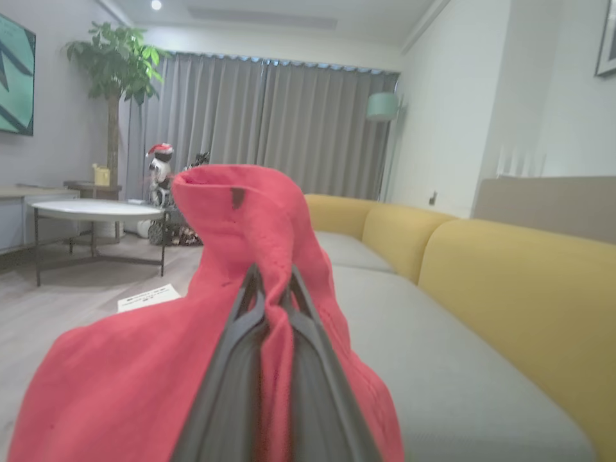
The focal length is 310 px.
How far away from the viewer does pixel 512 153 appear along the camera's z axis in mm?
1751

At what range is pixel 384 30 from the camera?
328.0 centimetres

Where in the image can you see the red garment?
(244, 217)

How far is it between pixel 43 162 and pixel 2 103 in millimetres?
583

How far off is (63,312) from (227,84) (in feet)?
9.90

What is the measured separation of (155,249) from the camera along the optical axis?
2756 millimetres

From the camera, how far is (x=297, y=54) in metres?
3.50

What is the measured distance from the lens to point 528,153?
176.6cm

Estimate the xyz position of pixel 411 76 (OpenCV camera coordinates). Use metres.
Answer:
(0.984, -1.486, 3.176)

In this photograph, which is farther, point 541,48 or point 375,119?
point 375,119

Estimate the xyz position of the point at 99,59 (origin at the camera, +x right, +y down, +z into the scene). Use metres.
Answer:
(-1.798, -1.500, 2.535)

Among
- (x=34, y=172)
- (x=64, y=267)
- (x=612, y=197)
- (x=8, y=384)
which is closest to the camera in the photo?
(x=8, y=384)

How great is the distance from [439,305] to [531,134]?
1170mm

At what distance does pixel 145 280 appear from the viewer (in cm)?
194.3

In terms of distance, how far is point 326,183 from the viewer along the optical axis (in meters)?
3.75

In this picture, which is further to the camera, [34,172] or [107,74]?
[107,74]

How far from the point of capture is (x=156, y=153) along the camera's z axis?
3.28 m

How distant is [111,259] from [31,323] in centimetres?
85.8
